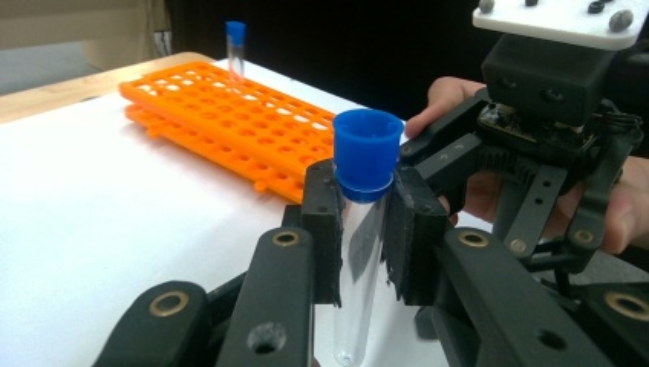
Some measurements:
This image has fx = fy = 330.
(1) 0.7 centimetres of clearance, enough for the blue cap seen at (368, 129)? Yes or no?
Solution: no
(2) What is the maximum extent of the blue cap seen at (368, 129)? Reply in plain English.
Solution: Approximately 2.7 centimetres.
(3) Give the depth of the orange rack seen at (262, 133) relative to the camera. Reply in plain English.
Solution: Around 31.7 centimetres.
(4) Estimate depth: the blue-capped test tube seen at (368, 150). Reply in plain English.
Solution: 8.7 centimetres, roughly.
